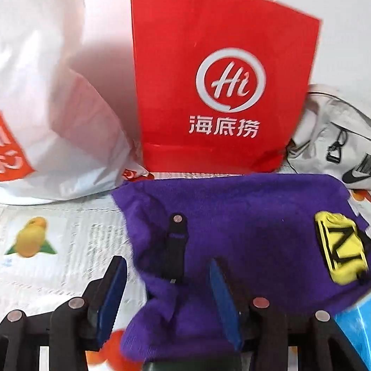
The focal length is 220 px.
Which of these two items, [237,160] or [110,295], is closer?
[110,295]

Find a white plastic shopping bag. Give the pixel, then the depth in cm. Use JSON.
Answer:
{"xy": [24, 102], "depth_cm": 14.5}

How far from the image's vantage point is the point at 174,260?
23.2 centimetres

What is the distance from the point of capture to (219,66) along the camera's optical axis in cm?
22.2

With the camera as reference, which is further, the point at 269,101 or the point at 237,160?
the point at 237,160

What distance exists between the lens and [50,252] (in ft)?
0.74

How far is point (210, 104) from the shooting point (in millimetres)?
257

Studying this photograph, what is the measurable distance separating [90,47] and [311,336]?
1.313ft

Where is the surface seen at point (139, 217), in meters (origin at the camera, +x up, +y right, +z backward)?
(-0.035, -0.051, -0.234)

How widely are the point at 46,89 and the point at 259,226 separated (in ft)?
0.97

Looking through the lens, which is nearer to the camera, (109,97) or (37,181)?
(37,181)

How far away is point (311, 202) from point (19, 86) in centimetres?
41.6

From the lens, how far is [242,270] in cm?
23.4

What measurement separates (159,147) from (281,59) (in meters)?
0.21

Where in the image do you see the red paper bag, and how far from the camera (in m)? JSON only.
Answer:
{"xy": [224, 78], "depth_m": 0.233}

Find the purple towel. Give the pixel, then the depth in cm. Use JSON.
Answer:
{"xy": [246, 237], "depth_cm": 26.8}

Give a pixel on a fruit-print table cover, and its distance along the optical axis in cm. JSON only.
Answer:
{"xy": [48, 278], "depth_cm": 20.3}

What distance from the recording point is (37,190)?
230mm

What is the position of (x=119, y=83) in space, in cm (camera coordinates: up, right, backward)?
(16.3, -10.0, -30.1)

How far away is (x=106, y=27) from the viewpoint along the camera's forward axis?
0.26m

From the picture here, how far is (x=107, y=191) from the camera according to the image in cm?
30.6
